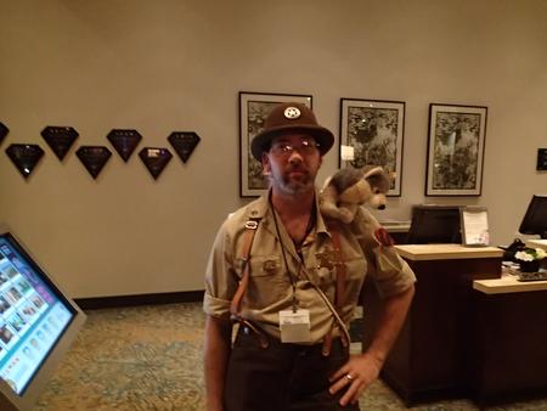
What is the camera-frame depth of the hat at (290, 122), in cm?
129.7
